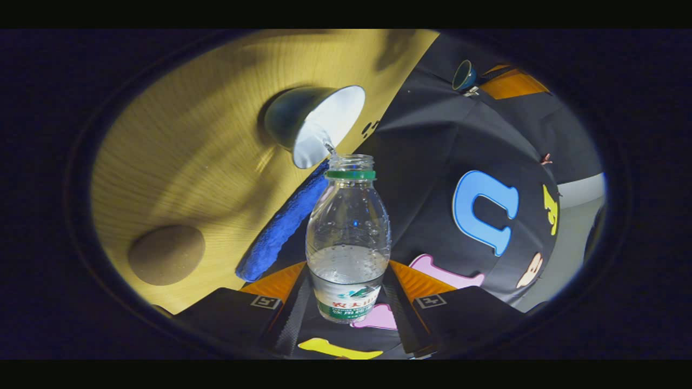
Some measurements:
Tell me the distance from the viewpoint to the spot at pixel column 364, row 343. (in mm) Its depth is about 379 mm.
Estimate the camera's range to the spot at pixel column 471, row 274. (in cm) 44.7 cm or so.
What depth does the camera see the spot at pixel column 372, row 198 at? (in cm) I'd say 11.4 cm.
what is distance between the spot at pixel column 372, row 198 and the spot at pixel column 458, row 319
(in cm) Straight line: 9.5 cm.
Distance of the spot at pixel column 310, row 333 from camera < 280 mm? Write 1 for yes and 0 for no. 0
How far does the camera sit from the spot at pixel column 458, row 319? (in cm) 5.2 cm or so.
